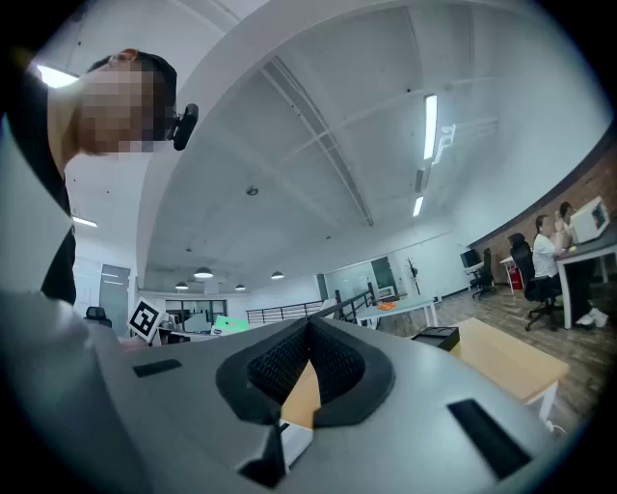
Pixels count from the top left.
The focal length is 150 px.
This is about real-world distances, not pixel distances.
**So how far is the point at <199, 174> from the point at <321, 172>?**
about 2.26 m

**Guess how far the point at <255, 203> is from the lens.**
about 3.09 m

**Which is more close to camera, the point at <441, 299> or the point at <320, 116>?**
the point at <320, 116>

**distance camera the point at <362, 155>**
about 2.42 m

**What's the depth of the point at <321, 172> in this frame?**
about 2.70 m

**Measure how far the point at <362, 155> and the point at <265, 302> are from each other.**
about 5.88 m

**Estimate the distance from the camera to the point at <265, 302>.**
about 5.63 m

